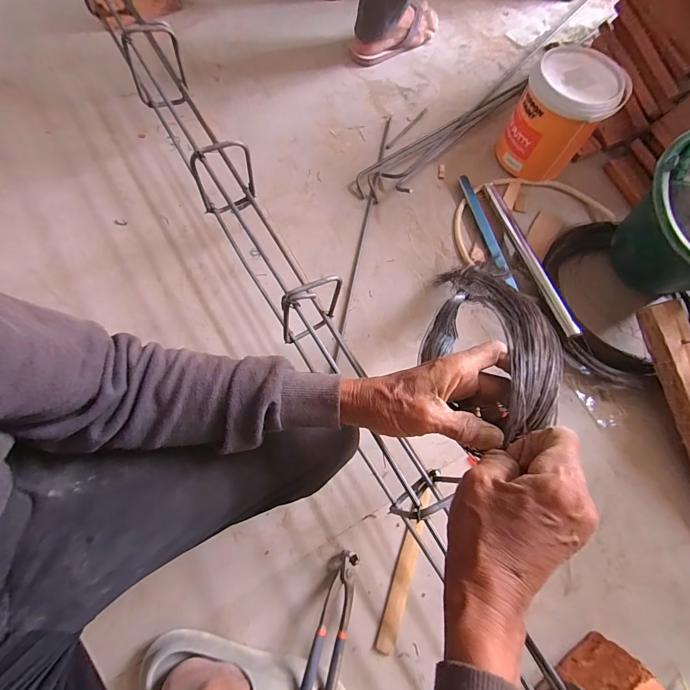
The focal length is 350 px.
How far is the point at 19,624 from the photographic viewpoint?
0.254 meters

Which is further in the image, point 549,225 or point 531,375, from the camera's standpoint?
point 549,225

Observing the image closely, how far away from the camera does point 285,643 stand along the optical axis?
19.54 inches

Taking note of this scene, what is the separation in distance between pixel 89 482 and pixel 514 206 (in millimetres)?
810

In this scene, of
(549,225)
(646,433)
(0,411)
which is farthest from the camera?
(549,225)

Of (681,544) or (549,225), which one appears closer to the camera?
(681,544)

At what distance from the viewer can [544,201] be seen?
2.372 feet

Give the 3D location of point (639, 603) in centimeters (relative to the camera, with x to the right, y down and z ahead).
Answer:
(45.0, 39.4, 53.3)

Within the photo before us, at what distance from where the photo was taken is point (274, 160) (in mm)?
732

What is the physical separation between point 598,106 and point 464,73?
0.349 metres

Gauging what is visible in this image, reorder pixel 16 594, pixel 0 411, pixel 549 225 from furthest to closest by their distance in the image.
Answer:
1. pixel 549 225
2. pixel 16 594
3. pixel 0 411

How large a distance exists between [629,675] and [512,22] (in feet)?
4.143

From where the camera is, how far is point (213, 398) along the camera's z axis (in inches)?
11.63

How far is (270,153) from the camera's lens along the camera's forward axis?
73.8cm

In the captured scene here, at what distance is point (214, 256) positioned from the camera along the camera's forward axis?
2.166ft

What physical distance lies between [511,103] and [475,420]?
81.3 centimetres

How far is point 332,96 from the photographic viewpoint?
777 millimetres

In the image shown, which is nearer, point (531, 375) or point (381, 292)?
point (531, 375)

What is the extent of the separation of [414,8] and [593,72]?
1.479 ft

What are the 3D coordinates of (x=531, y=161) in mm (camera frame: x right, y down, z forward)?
(373, -366, 698)

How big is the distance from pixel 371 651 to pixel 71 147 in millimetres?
1068

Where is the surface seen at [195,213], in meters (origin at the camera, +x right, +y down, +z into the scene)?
(-0.293, -0.258, 0.683)

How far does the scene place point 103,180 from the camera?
27.49 inches
